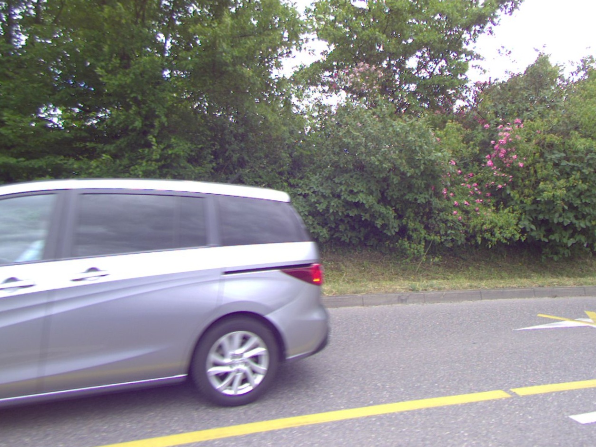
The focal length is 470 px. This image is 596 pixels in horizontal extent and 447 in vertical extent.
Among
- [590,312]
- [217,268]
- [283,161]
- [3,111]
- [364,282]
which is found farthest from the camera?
[283,161]

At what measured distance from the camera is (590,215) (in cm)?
932

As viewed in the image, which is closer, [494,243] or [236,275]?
[236,275]

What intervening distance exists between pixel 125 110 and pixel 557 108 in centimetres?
837

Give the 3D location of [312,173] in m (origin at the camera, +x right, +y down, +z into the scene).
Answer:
(0.33, -1.09, 10.66)

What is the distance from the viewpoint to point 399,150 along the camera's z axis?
811 centimetres

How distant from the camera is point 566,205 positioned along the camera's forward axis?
911 centimetres

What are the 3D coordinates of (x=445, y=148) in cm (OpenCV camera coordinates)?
(318, -156, 1005)

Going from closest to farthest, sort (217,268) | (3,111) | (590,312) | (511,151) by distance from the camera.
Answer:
(217,268)
(590,312)
(3,111)
(511,151)

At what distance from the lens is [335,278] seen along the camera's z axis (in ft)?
12.0

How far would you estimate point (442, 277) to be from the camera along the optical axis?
28.8 feet

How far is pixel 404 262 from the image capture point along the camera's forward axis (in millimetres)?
9428

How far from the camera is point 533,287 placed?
7678 millimetres

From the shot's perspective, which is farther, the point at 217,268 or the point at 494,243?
the point at 494,243

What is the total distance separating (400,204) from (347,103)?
220 cm

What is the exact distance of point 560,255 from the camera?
1052 centimetres

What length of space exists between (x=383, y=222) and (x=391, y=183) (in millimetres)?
800

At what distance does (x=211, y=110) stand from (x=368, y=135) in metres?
3.09

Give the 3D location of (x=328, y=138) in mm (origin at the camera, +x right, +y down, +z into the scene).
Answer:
(677, -1793, 10267)

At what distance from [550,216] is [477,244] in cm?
178

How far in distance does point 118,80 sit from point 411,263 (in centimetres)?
625

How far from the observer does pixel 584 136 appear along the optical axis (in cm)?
886

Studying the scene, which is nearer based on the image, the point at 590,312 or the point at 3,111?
the point at 590,312
